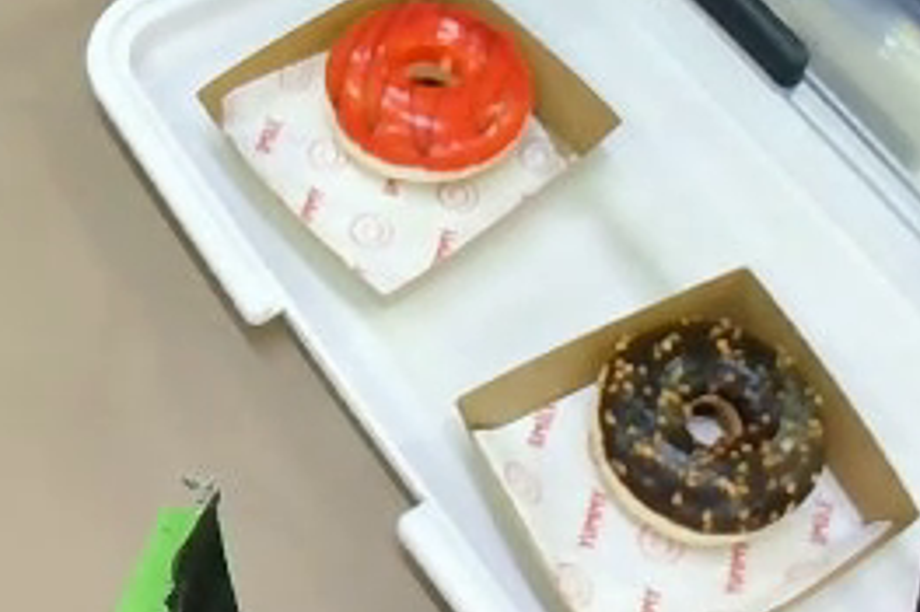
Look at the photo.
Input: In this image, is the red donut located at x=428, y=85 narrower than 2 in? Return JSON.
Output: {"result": false}
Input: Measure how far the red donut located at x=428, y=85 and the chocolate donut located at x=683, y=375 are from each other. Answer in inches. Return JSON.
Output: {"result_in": 6.7}
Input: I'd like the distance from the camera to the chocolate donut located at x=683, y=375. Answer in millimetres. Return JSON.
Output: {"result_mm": 495}
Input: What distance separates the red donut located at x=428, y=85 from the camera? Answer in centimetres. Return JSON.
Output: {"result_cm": 55.4}
